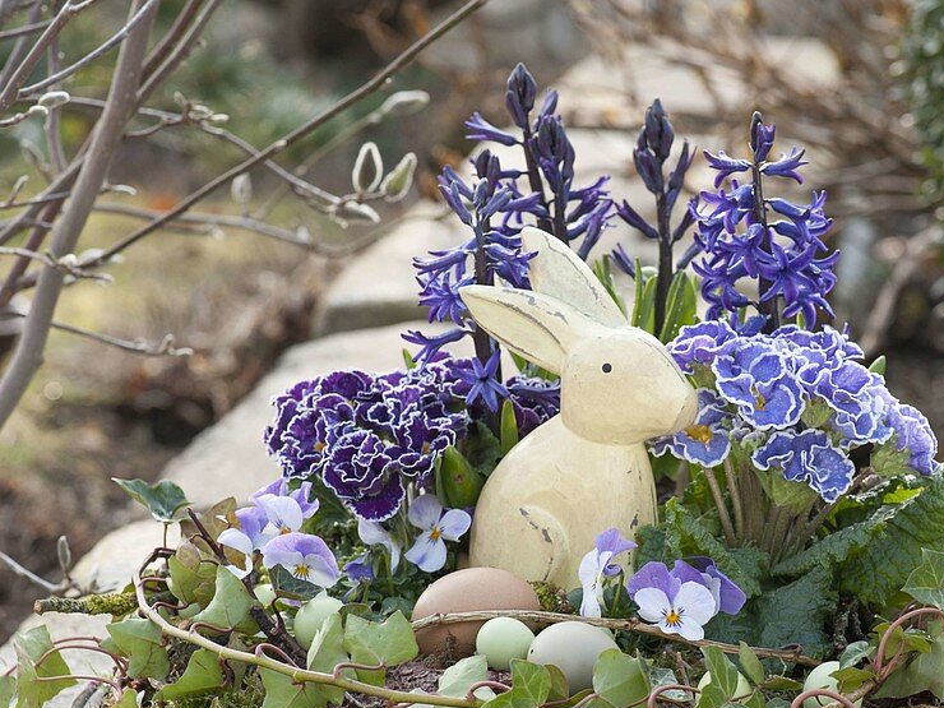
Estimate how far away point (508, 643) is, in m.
1.84
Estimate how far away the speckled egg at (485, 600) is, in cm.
188.2
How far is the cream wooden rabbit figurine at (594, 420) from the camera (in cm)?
190.6
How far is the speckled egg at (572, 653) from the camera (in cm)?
183.7
